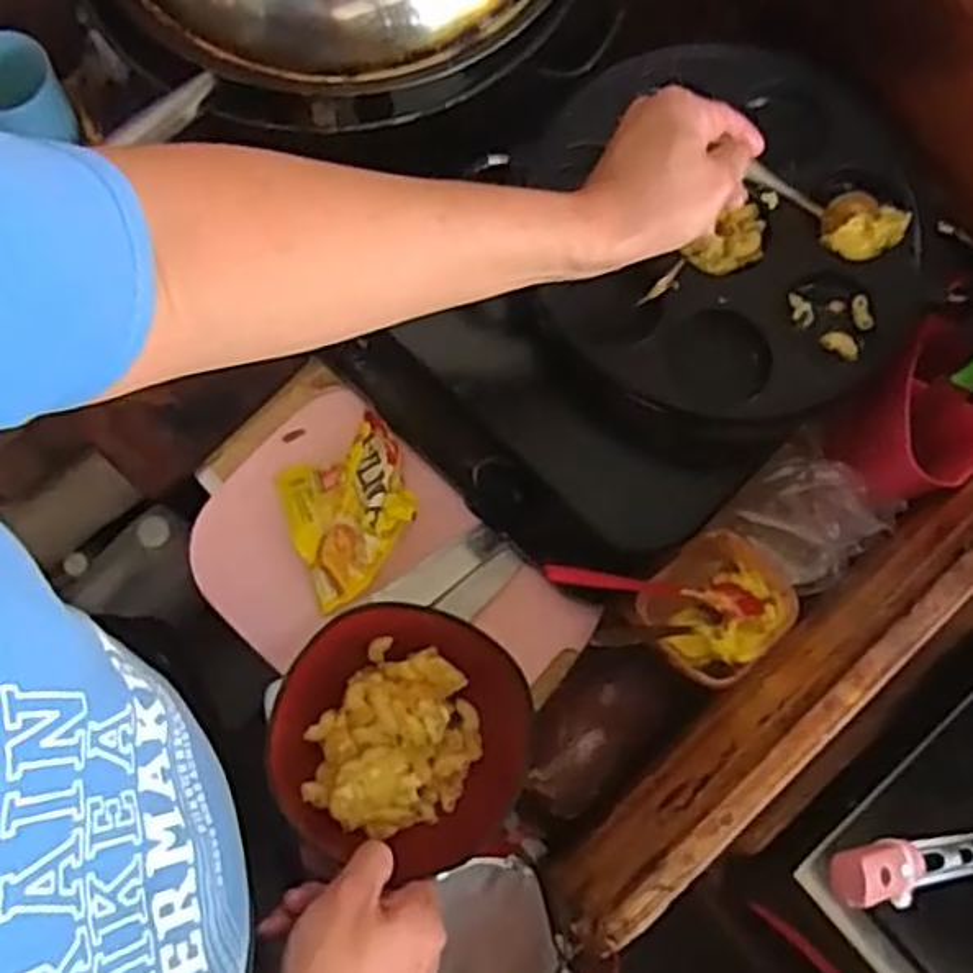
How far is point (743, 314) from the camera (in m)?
0.603
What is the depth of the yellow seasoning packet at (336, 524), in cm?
73.0
